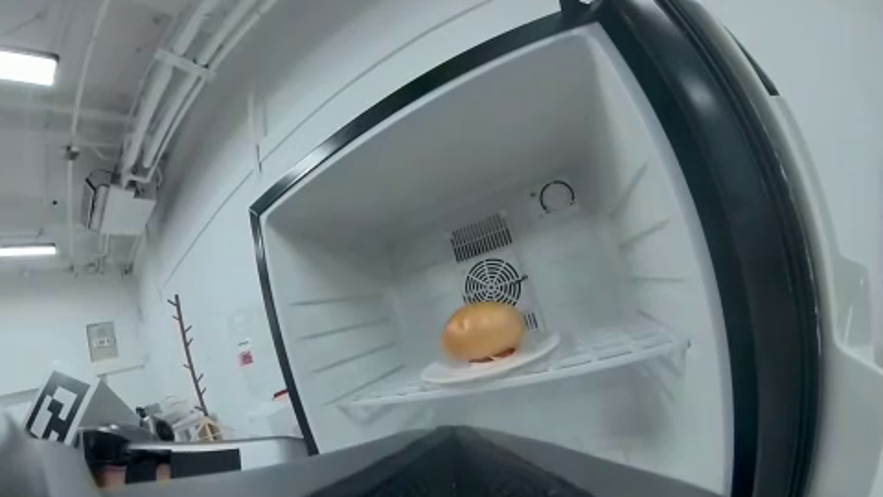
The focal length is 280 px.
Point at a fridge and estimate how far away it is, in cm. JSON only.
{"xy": [606, 170], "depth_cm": 25.1}
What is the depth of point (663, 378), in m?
0.244
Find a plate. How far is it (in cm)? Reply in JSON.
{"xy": [438, 374], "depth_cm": 27.5}
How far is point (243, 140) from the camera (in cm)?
136.3
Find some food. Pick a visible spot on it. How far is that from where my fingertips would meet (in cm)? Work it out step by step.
Where the fingertips would meet: pixel (442, 419), depth ~ 10.7 cm
Food: pixel (488, 332), depth ~ 27.8 cm
Ahead = object depth - fingertip depth = 27.8 - 10.7 = 17.1 cm
Right of the fingertips ~ 3.6 cm
Down from the fingertips ~ -0.8 cm
Straight-line distance = sqrt(ahead**2 + right**2 + down**2) = sqrt(17.1**2 + 3.6**2 + (-0.8)**2) = 17.5 cm
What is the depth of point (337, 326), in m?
0.341
